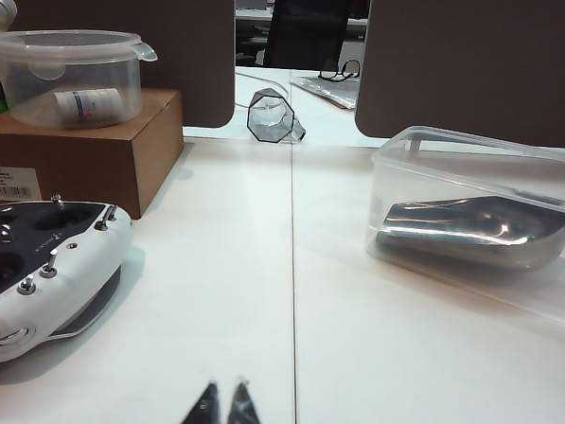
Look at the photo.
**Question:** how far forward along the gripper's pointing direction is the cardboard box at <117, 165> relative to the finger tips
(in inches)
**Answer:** 14.3 in.

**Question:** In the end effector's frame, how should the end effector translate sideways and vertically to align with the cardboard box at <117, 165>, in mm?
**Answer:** Left: 154 mm, down: 82 mm.

